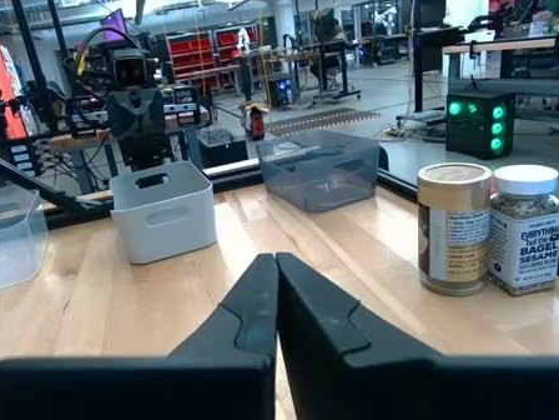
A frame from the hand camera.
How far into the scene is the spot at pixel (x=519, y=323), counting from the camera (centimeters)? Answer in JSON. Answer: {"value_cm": 35}
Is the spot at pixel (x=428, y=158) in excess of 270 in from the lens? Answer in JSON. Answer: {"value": false}
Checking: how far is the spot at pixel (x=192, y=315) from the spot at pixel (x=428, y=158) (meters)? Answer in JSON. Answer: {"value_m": 3.58}
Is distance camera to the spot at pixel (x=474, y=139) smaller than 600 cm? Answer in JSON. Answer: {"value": true}
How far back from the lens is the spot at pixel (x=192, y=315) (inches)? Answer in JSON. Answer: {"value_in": 15}
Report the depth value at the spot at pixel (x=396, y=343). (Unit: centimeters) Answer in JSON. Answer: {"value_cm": 6}
